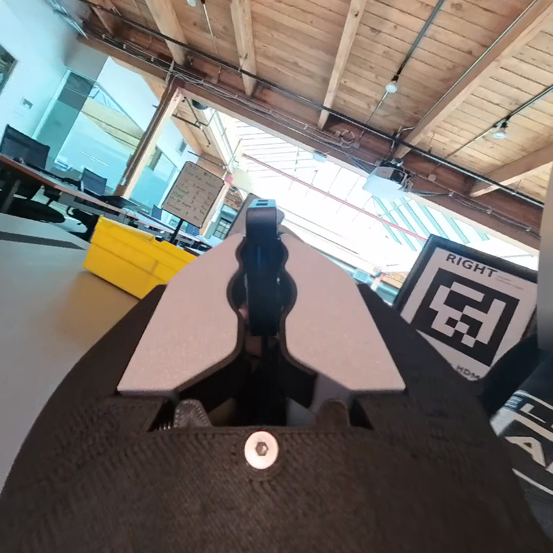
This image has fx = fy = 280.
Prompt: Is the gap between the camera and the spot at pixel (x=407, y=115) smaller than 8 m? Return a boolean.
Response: True

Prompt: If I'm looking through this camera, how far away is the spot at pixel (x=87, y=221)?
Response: 3.3 m

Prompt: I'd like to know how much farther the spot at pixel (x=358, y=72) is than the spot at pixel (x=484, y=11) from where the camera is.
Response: 1.1 m

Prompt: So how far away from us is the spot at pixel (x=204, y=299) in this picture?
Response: 0.1 m

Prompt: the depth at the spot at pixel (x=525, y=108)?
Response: 2.8 m

